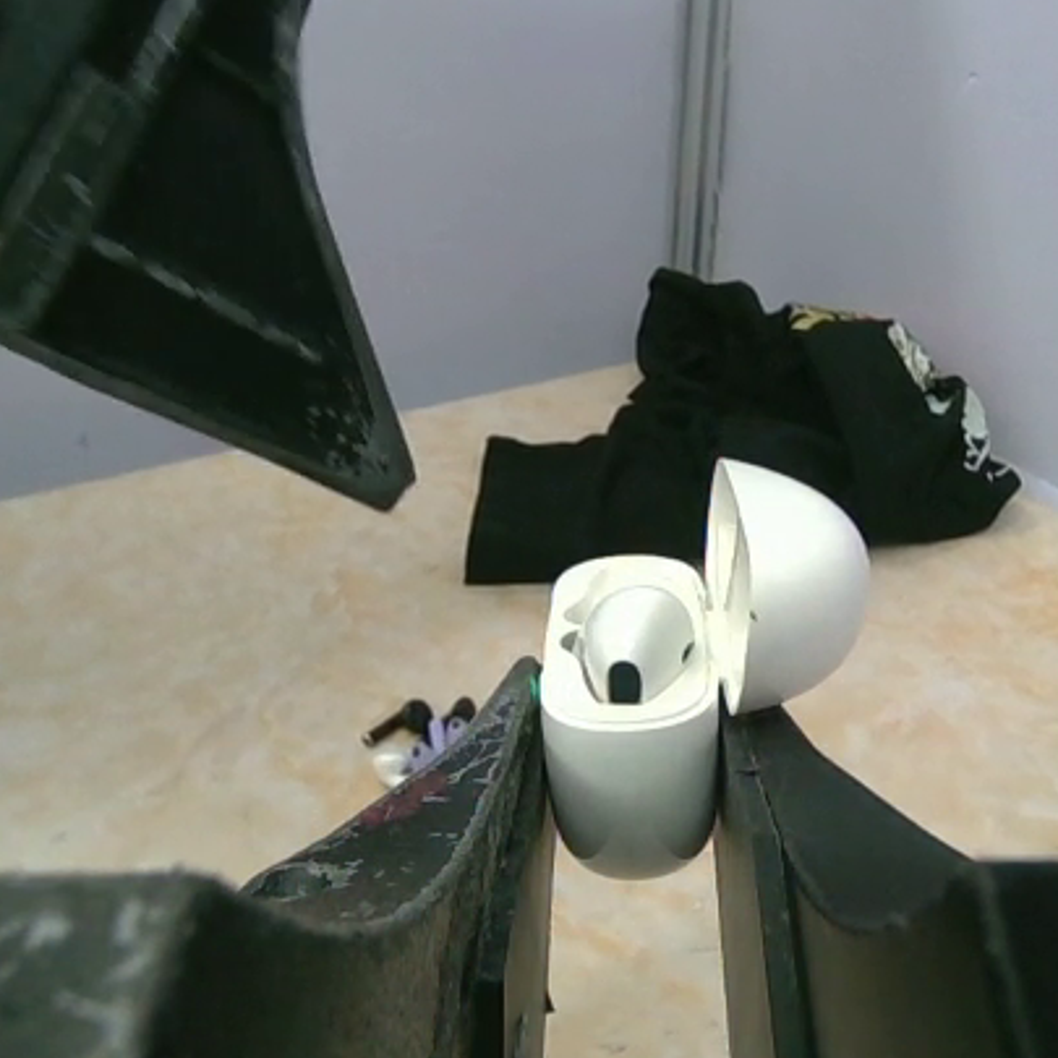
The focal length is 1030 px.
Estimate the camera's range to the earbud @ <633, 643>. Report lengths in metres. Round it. 0.12 metres
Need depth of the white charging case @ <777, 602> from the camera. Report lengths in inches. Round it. 4 inches
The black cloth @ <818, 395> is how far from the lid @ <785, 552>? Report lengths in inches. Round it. 22 inches
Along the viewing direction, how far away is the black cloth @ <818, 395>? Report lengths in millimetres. 647 millimetres
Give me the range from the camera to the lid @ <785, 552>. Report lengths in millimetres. 115 millimetres
